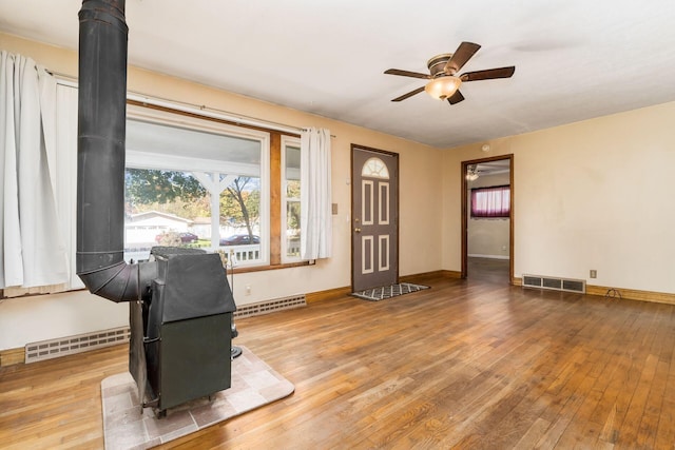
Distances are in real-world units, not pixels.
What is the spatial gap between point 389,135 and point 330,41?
9.75 ft

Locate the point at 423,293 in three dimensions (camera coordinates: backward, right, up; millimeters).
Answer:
(-4758, 1348, -1075)

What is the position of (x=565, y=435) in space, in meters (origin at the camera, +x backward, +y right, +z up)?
(-1.60, 1.20, -1.11)

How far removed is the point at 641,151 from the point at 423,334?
13.6 ft

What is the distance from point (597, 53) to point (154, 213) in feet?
14.8

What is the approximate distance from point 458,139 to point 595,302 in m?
3.33

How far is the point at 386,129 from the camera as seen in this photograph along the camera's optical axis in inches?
199

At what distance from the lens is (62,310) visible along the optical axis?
2646 mm

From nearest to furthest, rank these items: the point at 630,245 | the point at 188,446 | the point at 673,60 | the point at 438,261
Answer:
the point at 188,446
the point at 673,60
the point at 630,245
the point at 438,261

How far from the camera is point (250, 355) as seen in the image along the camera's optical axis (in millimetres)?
2564

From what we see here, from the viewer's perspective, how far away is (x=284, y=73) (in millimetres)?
3152

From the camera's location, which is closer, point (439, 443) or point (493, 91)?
point (439, 443)

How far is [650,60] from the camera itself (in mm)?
2906

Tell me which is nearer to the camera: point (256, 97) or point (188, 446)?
point (188, 446)

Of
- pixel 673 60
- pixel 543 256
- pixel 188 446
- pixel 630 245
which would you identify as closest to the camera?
pixel 188 446

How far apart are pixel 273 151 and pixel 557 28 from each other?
3.08 m

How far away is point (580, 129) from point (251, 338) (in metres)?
5.57

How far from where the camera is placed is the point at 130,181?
9.83ft

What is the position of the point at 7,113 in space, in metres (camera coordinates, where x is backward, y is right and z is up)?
(-2.30, -2.50, 0.85)

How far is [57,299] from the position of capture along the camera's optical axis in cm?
262

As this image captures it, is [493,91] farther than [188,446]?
Yes

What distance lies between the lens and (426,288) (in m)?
5.12

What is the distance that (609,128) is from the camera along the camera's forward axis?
445cm
